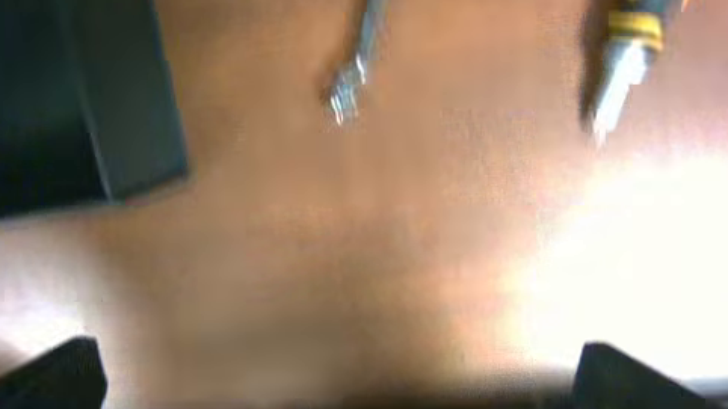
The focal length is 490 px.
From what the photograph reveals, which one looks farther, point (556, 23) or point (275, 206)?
point (275, 206)

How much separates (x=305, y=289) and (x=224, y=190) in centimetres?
8.2

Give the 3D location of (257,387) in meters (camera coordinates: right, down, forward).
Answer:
(-0.074, 0.126, 0.338)

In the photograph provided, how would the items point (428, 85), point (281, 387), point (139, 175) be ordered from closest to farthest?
1. point (139, 175)
2. point (428, 85)
3. point (281, 387)

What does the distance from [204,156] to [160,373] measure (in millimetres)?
161

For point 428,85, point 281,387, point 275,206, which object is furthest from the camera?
point 281,387

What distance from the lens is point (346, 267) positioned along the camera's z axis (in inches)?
12.31

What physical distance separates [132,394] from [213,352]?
75 millimetres

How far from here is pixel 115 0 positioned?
0.817 feet

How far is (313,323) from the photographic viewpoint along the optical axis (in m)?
0.324

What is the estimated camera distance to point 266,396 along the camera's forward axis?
339 millimetres

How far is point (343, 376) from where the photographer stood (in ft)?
1.084

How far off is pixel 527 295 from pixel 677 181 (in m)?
0.105

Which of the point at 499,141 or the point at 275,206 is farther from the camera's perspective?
the point at 275,206

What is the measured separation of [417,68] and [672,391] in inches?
9.12

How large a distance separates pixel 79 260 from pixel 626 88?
0.354 metres

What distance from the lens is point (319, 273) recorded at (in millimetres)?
315

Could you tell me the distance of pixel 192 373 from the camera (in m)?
0.341

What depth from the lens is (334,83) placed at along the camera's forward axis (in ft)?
0.940

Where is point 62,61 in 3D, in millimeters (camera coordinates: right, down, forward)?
(-191, -91, 296)

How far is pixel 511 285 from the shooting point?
12.05 inches

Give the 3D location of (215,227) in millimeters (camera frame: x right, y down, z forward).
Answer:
(-97, 15, 314)
